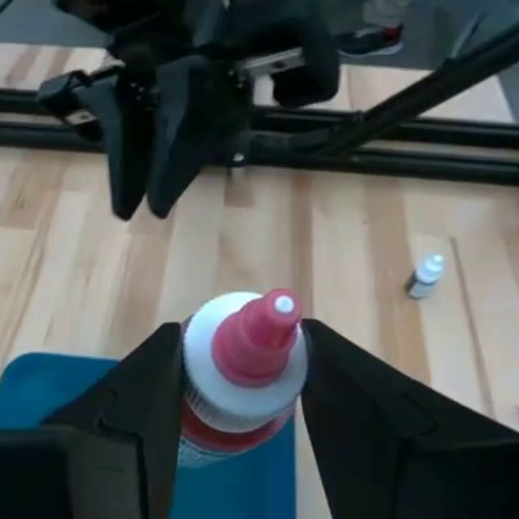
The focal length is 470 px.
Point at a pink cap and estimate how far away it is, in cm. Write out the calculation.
Position in the image: (255, 333)
Endpoints: (240, 310), (283, 370)
Apparent span = sqrt((283 - 240)^2 + (370 - 310)^2) = 74 px
True span: about 1.4 cm
Distance from the camera = focal length * true span / apparent span = 470 * 1.4 / 74 = 8.9 cm
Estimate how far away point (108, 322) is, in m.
0.395
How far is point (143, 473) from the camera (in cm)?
6.2
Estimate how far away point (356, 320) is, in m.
0.394
